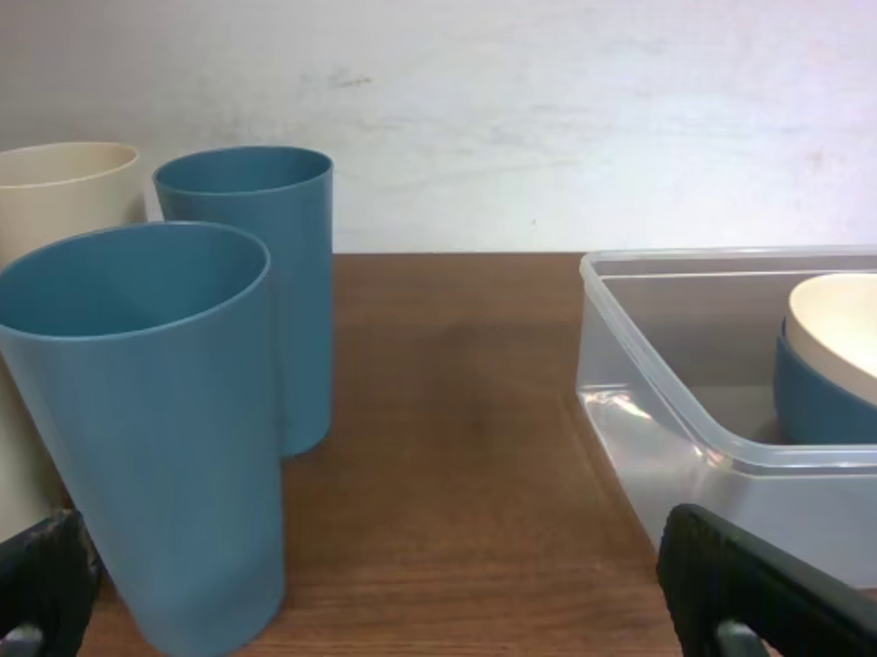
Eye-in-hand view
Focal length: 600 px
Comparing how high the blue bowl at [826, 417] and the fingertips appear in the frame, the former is higher.
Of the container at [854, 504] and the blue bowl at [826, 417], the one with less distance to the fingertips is the container.
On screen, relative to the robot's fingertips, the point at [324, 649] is lower.
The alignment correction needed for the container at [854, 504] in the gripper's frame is 18.7 cm right and 9.2 cm down.
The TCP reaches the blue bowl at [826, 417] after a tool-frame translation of 23.0 cm right, 10.2 cm down and 18.3 cm forward.
